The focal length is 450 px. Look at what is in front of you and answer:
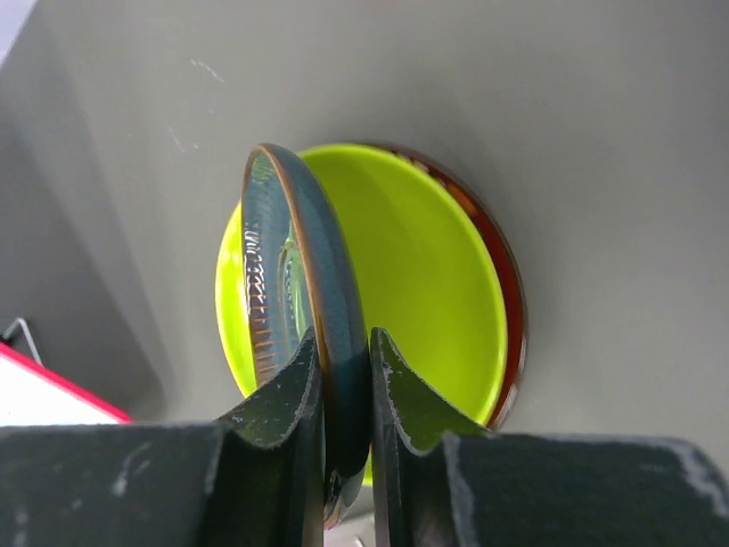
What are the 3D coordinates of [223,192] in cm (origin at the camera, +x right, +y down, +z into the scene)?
(-8.3, -5.1, 26.5)

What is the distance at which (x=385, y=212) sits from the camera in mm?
194

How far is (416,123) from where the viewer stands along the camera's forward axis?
0.664ft

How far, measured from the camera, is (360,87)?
21.4 cm

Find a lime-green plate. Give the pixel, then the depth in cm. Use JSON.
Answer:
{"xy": [432, 274], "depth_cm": 18.9}

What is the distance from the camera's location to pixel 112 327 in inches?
13.27

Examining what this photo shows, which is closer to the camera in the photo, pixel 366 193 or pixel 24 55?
pixel 366 193

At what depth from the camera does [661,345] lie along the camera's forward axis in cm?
16.4

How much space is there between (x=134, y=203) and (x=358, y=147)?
0.651ft

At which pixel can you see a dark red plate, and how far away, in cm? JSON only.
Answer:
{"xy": [509, 296], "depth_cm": 17.3}

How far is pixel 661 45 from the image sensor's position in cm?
15.5

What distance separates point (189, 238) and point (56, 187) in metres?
0.16

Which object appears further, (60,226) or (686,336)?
(60,226)

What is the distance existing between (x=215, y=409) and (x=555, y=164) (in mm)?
244

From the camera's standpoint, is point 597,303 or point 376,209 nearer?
point 597,303

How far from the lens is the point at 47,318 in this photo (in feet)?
1.26

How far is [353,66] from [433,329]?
0.13 metres

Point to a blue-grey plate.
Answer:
(302, 296)

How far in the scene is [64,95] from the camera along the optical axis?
337 millimetres

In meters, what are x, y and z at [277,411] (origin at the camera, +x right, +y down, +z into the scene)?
(-0.016, 0.024, 0.081)
